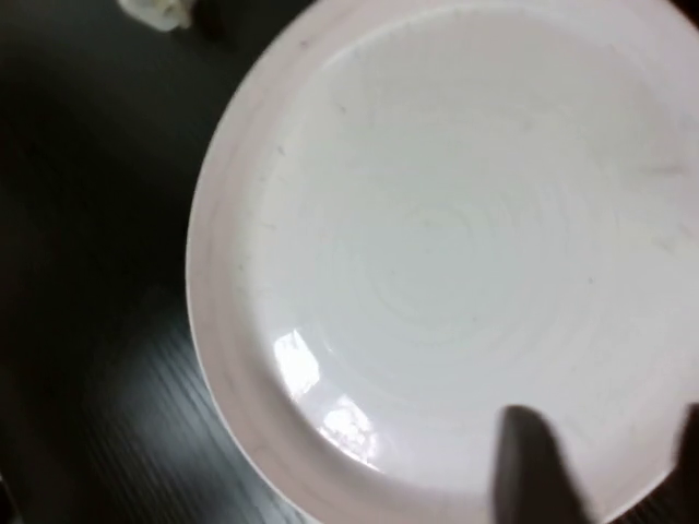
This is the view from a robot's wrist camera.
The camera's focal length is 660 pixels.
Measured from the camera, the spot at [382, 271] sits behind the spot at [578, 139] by 3 centimetres.
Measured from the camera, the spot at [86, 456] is 31 centimetres away.
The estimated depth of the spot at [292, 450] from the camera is 24 centimetres.
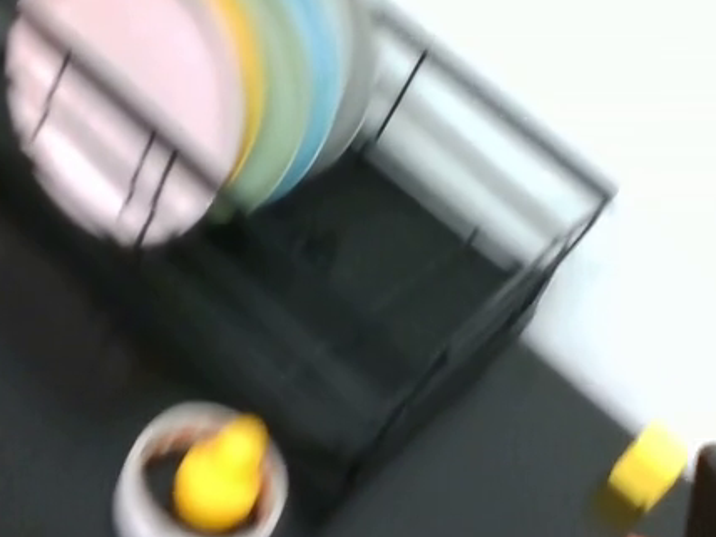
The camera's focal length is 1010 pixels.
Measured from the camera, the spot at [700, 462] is 11 centimetres away.
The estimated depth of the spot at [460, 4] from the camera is 79 centimetres.
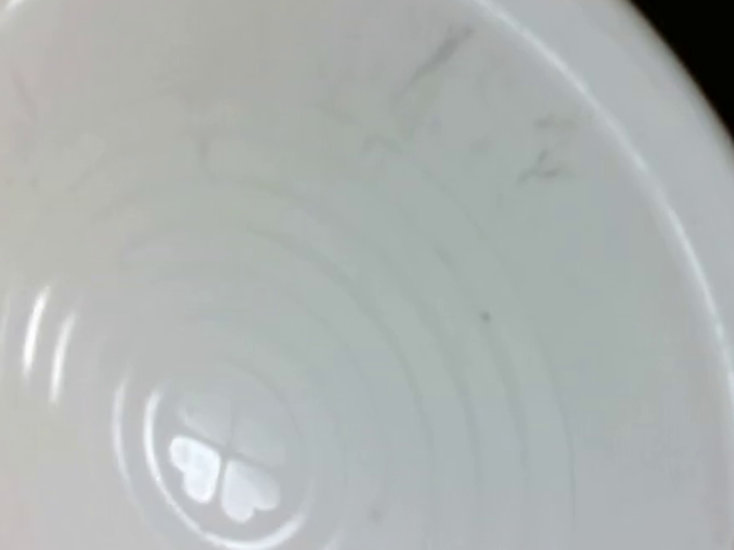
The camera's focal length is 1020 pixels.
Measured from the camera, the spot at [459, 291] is 14 centimetres away.
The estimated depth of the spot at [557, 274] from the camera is 14 centimetres.
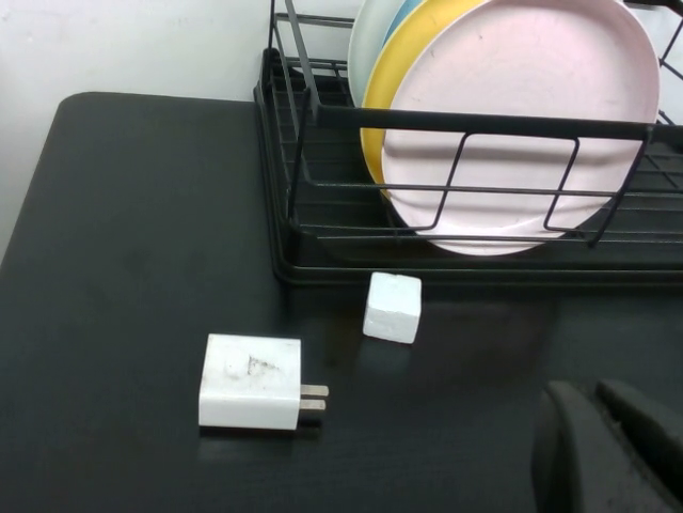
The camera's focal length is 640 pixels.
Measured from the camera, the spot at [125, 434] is 34 centimetres away.
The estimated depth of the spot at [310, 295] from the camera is 45 centimetres.
